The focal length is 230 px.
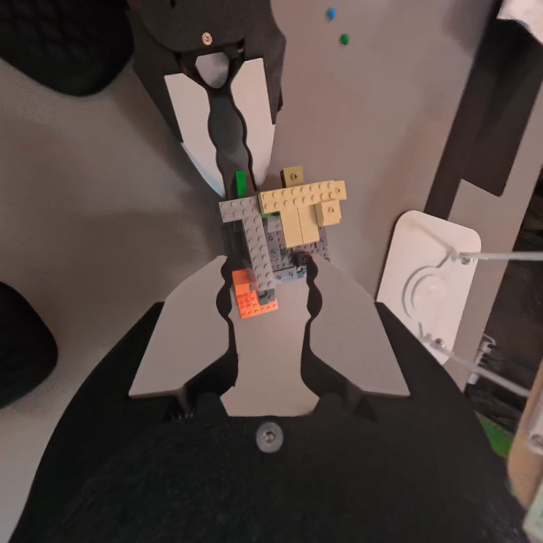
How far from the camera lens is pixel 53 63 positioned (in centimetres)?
19.9

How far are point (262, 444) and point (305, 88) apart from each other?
34.0 centimetres

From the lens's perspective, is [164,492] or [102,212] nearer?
[164,492]

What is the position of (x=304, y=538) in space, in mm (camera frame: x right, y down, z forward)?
(5, 43, 37)

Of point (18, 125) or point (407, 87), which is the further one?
point (407, 87)

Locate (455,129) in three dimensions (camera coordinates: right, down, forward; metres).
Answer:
(0.261, -0.202, 0.337)

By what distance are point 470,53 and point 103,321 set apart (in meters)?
0.582

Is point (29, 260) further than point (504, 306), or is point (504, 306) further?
point (504, 306)

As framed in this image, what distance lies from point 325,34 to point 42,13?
0.893 feet

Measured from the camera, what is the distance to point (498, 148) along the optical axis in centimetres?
36.1

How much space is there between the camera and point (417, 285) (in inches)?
13.38

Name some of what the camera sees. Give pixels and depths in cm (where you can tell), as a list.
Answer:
- orange plate (253, 302)
- build (298, 218): 20.2 cm

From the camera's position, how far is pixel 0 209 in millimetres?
216

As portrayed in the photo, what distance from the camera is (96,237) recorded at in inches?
9.41

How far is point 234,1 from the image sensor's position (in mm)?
144

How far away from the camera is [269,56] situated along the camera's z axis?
16.4 cm

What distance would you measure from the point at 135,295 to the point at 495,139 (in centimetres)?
54.8

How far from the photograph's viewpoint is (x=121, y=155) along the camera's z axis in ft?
0.775
